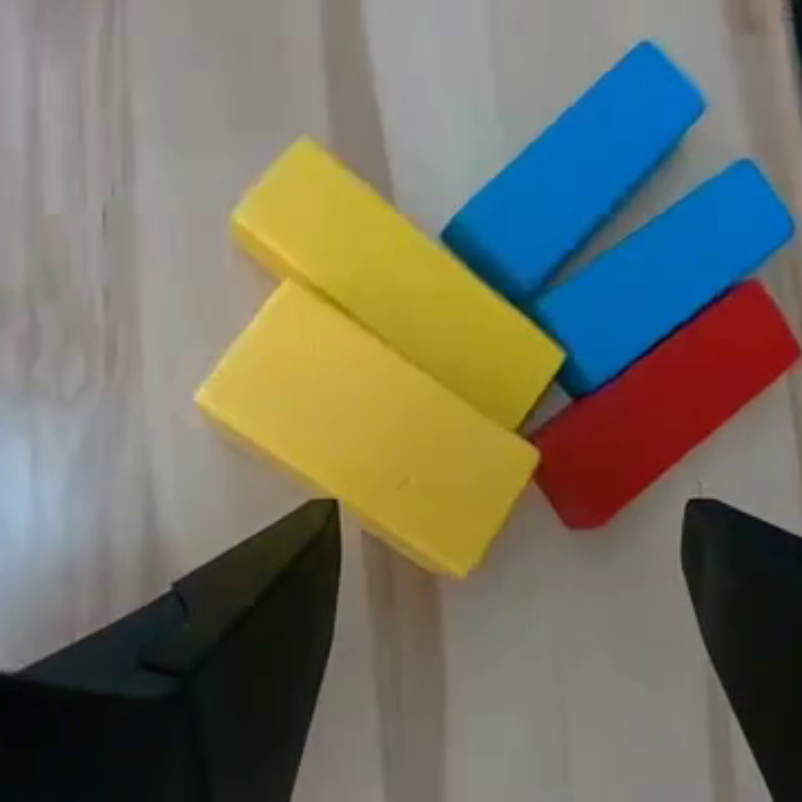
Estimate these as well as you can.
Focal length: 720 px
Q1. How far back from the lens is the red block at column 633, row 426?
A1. I'd say 16.4cm.

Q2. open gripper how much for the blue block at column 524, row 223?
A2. Best guess: 2.5cm.

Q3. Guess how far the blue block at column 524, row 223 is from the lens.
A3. About 16.5cm from the camera.

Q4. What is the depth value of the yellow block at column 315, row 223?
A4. About 15.0cm from the camera.

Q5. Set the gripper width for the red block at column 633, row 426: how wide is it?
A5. That'd be about 2.4cm.

